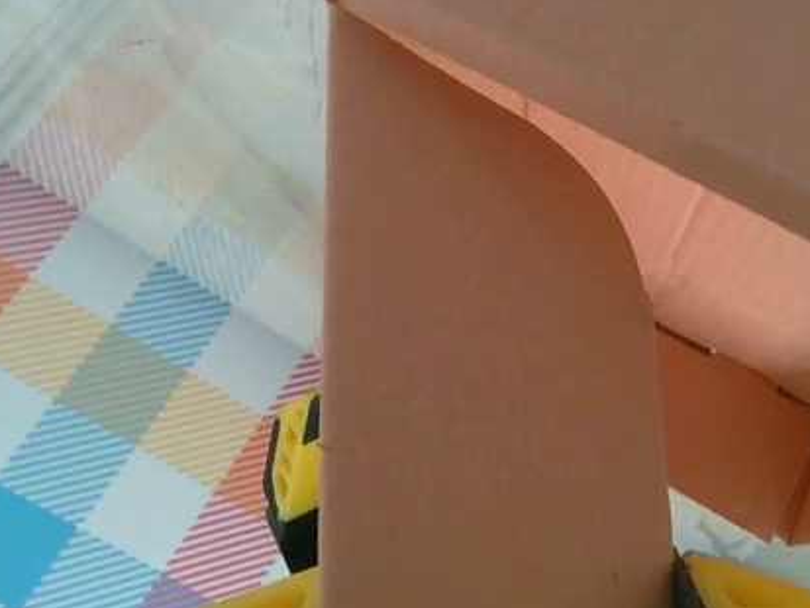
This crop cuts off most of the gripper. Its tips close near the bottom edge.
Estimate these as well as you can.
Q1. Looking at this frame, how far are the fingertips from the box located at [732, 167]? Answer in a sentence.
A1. The box lies roughly 57 mm from the fingertips.

